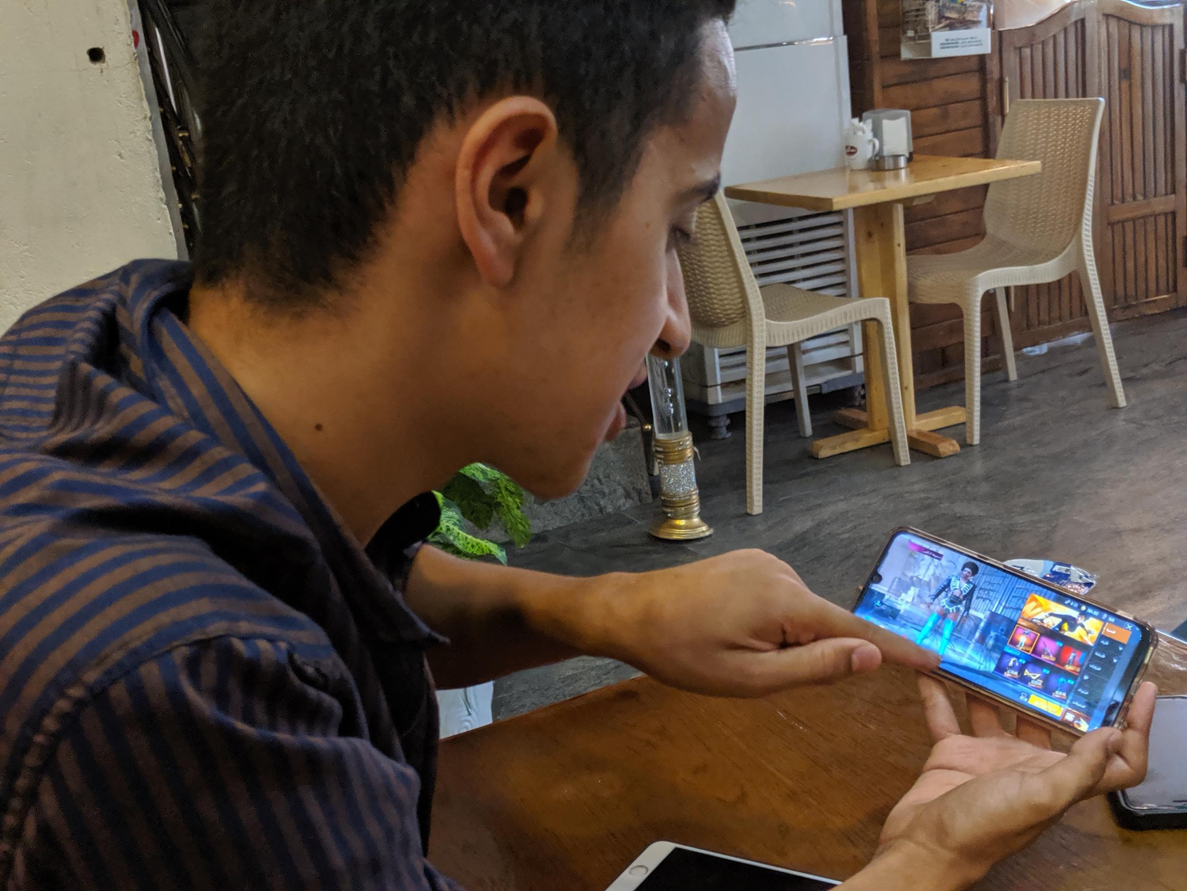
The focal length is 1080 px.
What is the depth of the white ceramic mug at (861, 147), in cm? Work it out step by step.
Edge pixels: (857, 119), (858, 169)
Physical span ≈ 18.4 cm
Apparent span = √((858 − 857)² + (169 − 119)²) = 50 px
Distance = focal length × physical span ÷ apparent span = 1080 × 18.4 ÷ 50 = 397.4 cm
